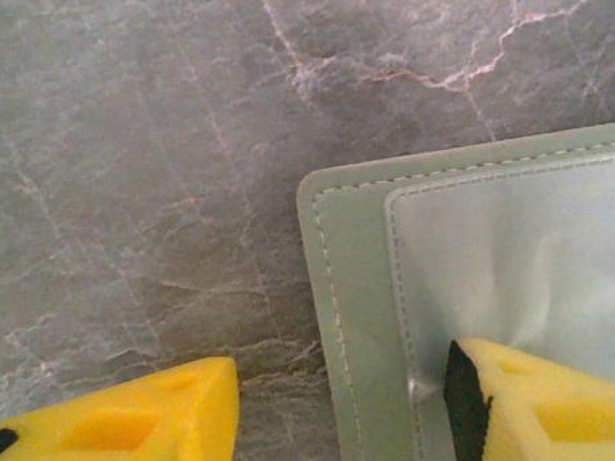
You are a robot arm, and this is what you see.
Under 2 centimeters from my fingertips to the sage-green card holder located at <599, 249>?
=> No.
